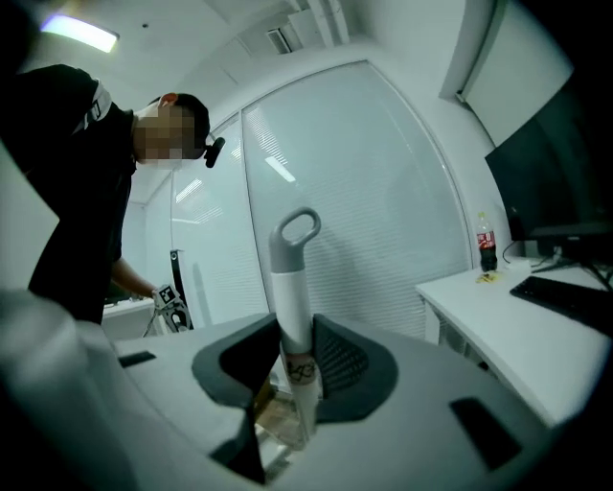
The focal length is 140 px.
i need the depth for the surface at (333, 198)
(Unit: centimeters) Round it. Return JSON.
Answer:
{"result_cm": 71}
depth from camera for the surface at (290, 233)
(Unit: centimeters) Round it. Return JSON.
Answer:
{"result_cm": 79}
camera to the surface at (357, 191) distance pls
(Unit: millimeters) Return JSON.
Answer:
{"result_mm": 666}
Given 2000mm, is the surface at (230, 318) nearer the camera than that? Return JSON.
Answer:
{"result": true}
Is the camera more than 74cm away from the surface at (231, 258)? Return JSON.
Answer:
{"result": true}
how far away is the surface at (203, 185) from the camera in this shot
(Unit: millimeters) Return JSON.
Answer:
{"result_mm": 1060}
